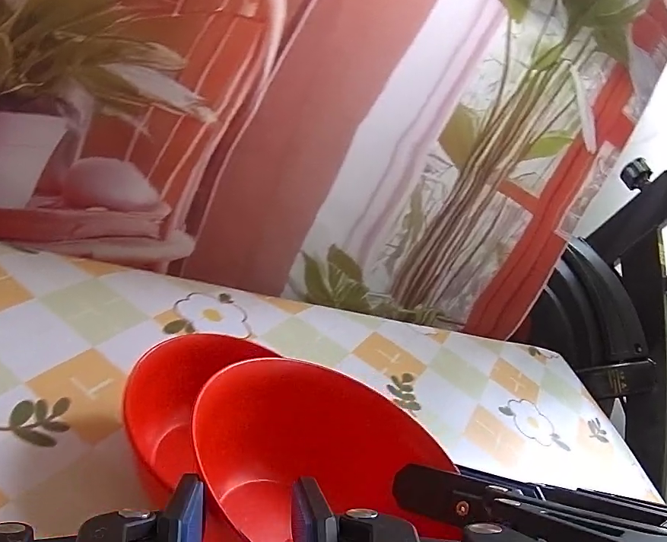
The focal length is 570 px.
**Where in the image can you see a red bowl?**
(318, 448)

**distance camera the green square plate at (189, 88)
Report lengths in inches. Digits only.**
No green square plate visible

